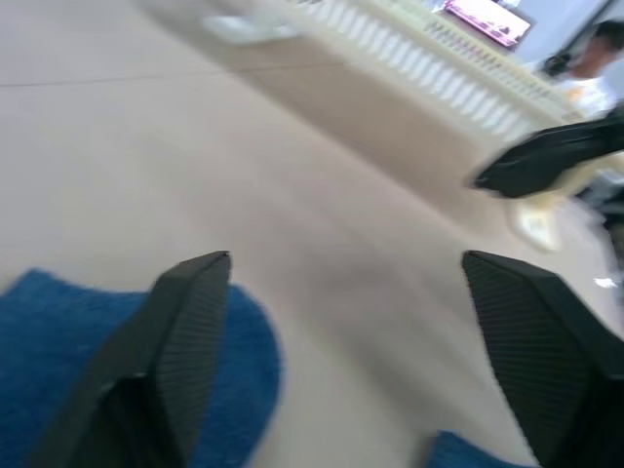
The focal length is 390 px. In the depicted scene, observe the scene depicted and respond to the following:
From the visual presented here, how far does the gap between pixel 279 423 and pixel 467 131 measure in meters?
0.240

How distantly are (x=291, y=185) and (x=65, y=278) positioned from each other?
0.483 ft

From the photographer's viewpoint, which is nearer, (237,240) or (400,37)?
(237,240)

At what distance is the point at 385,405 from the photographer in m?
0.161

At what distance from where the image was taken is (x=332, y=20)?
10.62 inches

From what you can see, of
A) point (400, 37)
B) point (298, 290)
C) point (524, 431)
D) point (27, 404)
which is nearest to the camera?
point (524, 431)

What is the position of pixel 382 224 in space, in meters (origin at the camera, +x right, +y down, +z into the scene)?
(0.049, -0.008, 0.269)

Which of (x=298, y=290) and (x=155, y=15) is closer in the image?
(x=298, y=290)

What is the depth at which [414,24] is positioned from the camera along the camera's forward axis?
244 millimetres

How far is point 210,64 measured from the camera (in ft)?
1.076

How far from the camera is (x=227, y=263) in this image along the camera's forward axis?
0.346ft

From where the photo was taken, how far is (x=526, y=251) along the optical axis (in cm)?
35.9

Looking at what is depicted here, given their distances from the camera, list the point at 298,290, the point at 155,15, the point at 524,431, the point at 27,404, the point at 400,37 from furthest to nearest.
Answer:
1. the point at 155,15
2. the point at 400,37
3. the point at 298,290
4. the point at 27,404
5. the point at 524,431

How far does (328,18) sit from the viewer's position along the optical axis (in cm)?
27.0

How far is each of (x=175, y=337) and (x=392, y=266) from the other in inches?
7.32

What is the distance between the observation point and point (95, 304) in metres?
0.126

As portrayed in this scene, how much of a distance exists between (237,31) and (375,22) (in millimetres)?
165

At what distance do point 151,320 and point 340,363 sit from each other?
11.5 cm

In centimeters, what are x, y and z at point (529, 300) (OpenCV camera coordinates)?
(4.2, 1.3, 7.3)

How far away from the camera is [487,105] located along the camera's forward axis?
10.29 inches

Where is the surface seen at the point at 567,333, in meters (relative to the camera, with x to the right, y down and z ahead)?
(0.043, 0.017, 0.064)

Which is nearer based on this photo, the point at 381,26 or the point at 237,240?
the point at 237,240

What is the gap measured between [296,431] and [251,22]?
14.79 inches
